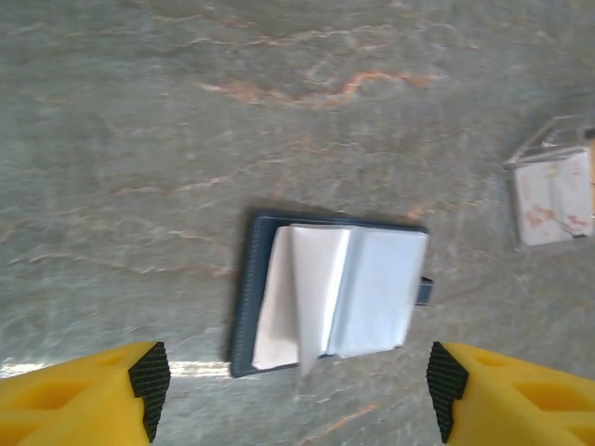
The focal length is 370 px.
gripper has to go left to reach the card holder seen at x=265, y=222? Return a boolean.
true

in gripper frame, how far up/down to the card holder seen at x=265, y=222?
down 23 mm

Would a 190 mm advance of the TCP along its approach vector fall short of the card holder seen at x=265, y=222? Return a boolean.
false

